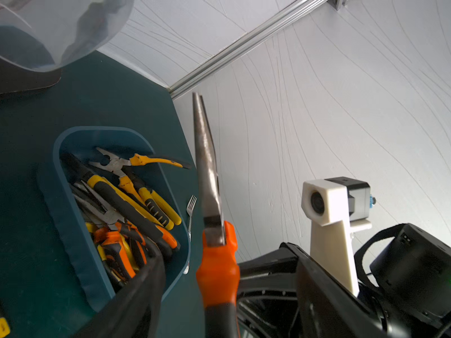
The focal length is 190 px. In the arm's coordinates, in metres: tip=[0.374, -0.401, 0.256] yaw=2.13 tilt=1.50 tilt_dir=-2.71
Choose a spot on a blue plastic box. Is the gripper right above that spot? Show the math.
Blue plastic box: pixel (79, 140)
Where the gripper would land: (231, 270)
Offset right in the picture ≈ -0.078 m
Offset up in the picture ≈ 0.180 m
Picture right, in the arm's axes = (cos(yaw), sin(yaw)) = (cos(2.13), sin(2.13)) = (-0.531, 0.848)
Picture up, in the arm's axes = (-sin(yaw), cos(yaw)) = (-0.848, -0.531)
Move = offset right × picture right + offset up × picture up = -0.078 × (-0.531, 0.848) + 0.180 × (-0.848, -0.531) = (-0.111, -0.162) m
Goal = tip + move = (0.374, -0.401) + (-0.111, -0.162) = (0.263, -0.563) m
Distance to move = √((-0.111)² + (-0.162)²) = 0.196 m
Lined up (within 0.02 m)? 0.196 ≥ 0.02, so no
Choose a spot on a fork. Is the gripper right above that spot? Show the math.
Fork: pixel (192, 202)
Where the gripper would land: (231, 270)
Offset right in the picture ≈ 0.193 m (as if seen from straight overhead; perspective puts the point's pixel left of the landing spot)
Offset up in the picture ≈ 0.316 m
Picture right, in the arm's axes = (cos(yaw), sin(yaw)) = (cos(2.13), sin(2.13)) = (-0.531, 0.848)
Picture up, in the arm's axes = (-sin(yaw), cos(yaw)) = (-0.848, -0.531)
Move = offset right × picture right + offset up × picture up = 0.193 × (-0.531, 0.848) + 0.316 × (-0.848, -0.531) = (-0.370, -0.004) m
Goal = tip + move = (0.374, -0.401) + (-0.370, -0.004) = (0.004, -0.405) m
Distance to move = √((-0.370)² + (-0.004)²) = 0.370 m
Lined up (within 0.02 m)? 0.370 ≥ 0.02, so no
